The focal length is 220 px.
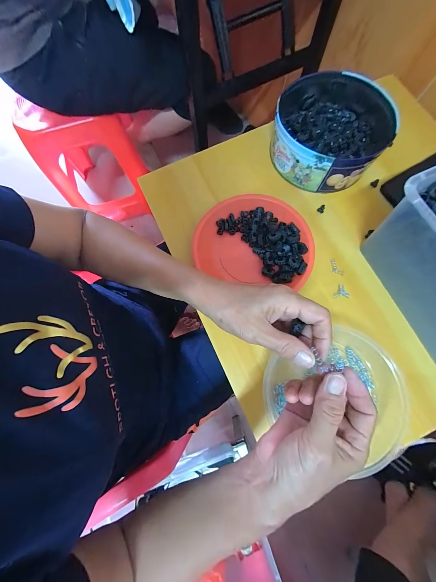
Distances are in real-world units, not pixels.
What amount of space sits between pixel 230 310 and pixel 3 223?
0.749 feet

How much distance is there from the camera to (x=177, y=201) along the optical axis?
489 mm

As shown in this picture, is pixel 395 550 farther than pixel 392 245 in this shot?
Yes

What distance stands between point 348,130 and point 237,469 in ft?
1.821

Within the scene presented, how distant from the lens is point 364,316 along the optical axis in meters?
0.352

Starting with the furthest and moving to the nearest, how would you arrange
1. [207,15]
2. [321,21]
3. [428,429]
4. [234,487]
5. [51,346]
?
[321,21] > [207,15] > [428,429] > [234,487] > [51,346]

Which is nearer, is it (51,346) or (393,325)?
(51,346)

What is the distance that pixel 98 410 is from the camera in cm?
21.0

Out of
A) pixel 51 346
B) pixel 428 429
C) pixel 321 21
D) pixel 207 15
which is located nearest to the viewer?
pixel 51 346

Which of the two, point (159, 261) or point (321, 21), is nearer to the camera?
point (159, 261)

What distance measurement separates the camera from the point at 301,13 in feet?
2.016

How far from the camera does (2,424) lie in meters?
0.151

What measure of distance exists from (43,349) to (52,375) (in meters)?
0.023

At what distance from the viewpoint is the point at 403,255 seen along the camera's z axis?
1.050 feet

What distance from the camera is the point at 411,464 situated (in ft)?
2.139

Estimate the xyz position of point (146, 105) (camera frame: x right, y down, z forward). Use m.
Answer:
(-0.197, -0.510, 0.609)

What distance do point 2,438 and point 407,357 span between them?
46.7 cm

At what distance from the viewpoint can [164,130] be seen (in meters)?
0.698

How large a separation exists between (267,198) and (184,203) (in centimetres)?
19.8

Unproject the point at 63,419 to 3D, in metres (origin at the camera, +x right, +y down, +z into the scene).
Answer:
(-0.123, 0.102, 0.178)

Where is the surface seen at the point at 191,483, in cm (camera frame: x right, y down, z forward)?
(-3.2, 22.7, 26.3)

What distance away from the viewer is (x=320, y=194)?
1.349ft

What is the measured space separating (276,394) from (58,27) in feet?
2.704
